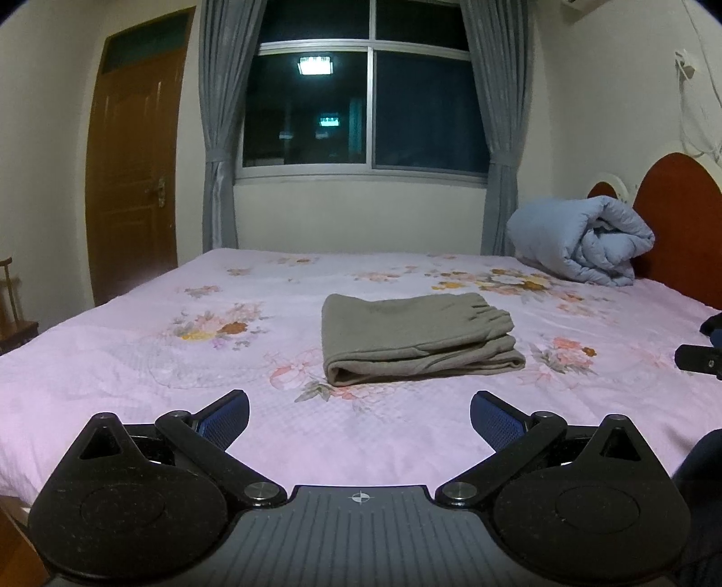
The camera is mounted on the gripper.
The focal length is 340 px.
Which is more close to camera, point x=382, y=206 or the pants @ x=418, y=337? the pants @ x=418, y=337
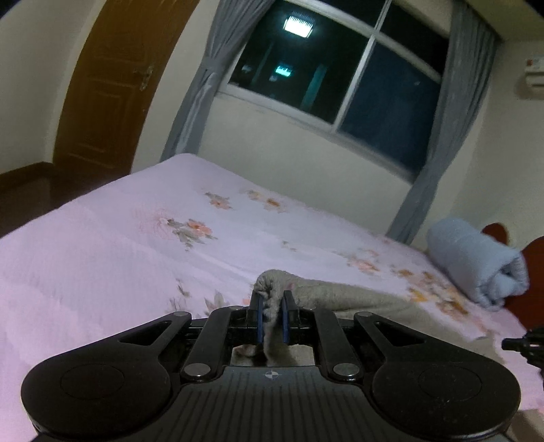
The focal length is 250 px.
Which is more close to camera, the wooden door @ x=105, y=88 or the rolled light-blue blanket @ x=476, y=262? the rolled light-blue blanket
